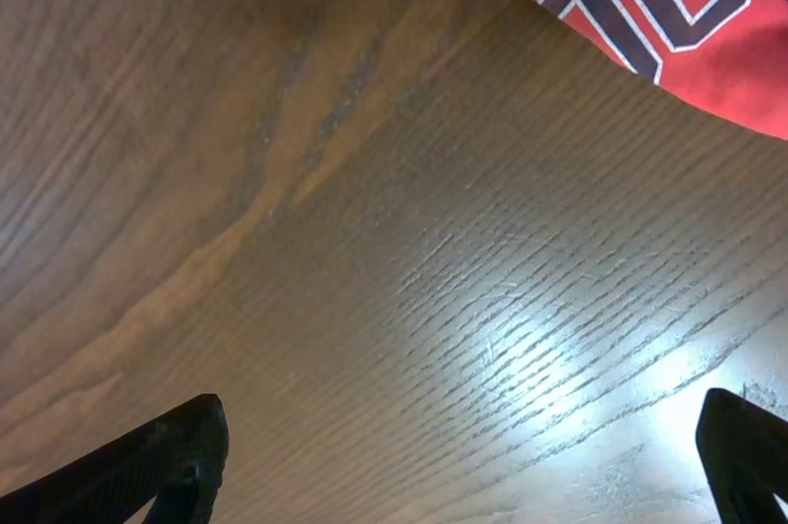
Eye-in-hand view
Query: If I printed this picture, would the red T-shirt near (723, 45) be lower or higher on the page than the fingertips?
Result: higher
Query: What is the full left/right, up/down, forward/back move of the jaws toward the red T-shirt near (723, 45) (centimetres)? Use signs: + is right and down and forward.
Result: (8.6, -6.9, 9.8)
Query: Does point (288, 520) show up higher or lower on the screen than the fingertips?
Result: lower
